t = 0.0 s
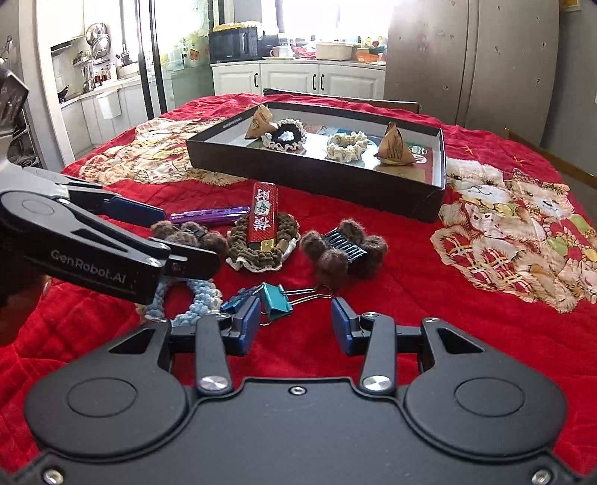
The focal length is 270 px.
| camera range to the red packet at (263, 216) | 235 mm. |
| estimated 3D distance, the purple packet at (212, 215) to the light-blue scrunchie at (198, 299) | 104 mm. |
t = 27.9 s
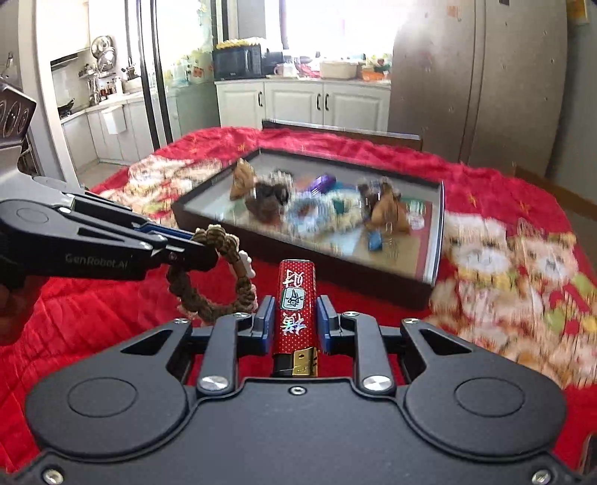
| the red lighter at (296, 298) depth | 138 mm. |
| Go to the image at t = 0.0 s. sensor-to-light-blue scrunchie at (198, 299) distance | 170 mm. |
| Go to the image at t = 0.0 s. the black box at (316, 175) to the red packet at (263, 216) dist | 81 mm. |
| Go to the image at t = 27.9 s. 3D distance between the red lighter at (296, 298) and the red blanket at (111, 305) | 231 mm. |
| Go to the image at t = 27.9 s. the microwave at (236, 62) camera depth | 1744 mm. |
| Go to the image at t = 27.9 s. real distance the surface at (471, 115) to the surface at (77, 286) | 1480 mm. |
